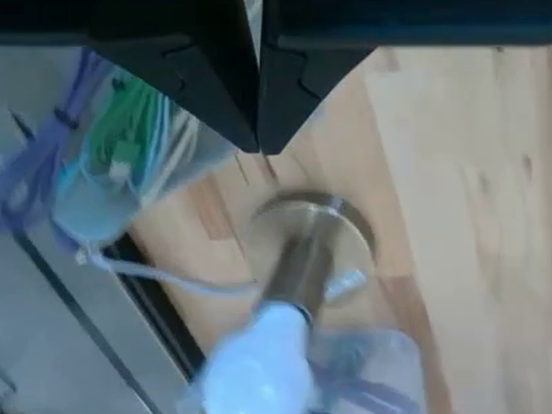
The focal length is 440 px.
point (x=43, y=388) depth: 238 cm.
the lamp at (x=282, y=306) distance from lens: 26 cm.
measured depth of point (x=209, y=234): 35 cm.
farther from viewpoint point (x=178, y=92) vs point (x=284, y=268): Point (x=284, y=268).
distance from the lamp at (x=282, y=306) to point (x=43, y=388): 261 cm.
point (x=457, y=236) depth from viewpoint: 29 cm.
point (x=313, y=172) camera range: 30 cm.
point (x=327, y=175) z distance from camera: 30 cm.
